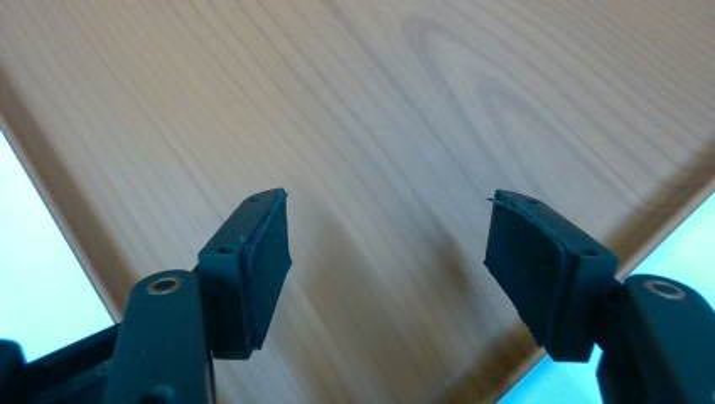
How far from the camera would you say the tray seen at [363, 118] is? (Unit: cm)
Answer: 13.4 centimetres.
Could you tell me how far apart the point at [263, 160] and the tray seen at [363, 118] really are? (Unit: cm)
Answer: 3.9 centimetres.
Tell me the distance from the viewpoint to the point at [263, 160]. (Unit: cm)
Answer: 13.1 centimetres.
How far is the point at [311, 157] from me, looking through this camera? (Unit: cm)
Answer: 13.0 centimetres.
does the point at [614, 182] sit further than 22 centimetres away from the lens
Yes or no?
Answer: No.
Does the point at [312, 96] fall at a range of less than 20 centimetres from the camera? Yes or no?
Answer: Yes.
